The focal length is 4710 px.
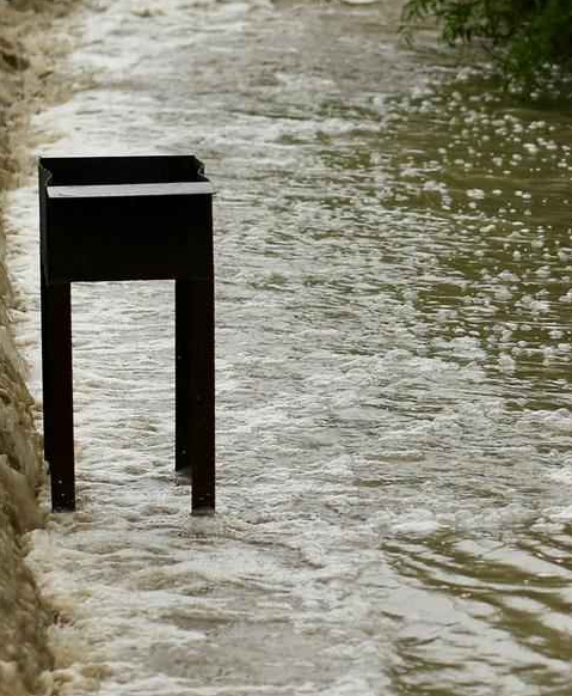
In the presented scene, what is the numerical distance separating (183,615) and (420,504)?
200 cm

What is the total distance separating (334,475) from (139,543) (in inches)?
58.2

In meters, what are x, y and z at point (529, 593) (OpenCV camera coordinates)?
(0.68, 0.69, 13.23)

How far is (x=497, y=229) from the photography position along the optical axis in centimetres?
2277

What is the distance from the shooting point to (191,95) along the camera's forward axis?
1196 inches

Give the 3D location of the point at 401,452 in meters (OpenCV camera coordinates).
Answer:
(0.39, 0.35, 15.90)

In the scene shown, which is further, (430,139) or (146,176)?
(430,139)

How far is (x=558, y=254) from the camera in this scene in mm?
21741

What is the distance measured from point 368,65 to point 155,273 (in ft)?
63.9

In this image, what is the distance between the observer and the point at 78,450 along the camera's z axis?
16.0 metres

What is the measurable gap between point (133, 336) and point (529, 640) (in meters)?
6.85

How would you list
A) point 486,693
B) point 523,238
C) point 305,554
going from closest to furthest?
1. point 486,693
2. point 305,554
3. point 523,238

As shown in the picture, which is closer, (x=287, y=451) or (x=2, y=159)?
(x=287, y=451)

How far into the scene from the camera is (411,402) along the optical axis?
17.0m

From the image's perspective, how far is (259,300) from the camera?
1995 cm

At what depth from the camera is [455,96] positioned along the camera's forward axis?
1192 inches

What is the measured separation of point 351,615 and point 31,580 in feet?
2.90

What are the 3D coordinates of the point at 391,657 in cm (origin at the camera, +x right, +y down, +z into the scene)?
(28, 81, 1237)

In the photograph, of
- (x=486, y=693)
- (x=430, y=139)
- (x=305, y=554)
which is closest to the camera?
(x=486, y=693)

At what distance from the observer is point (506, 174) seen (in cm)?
2541

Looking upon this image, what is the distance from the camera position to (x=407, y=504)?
14873mm

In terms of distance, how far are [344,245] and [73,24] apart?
1513cm

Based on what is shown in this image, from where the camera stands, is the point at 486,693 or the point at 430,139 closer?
the point at 486,693
